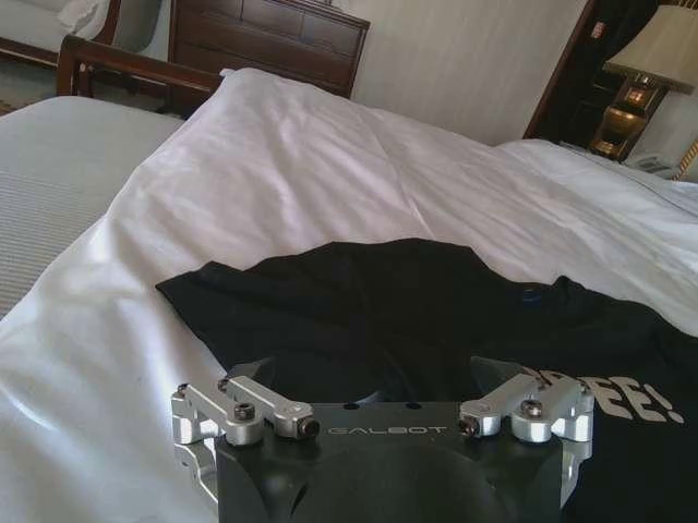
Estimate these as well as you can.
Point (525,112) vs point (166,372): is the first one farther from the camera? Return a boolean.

true

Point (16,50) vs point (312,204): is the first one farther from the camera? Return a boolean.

true

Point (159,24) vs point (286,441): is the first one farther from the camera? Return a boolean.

true

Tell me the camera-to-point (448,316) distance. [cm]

approximately 44.1 cm

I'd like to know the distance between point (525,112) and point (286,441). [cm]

approximately 390.0 cm

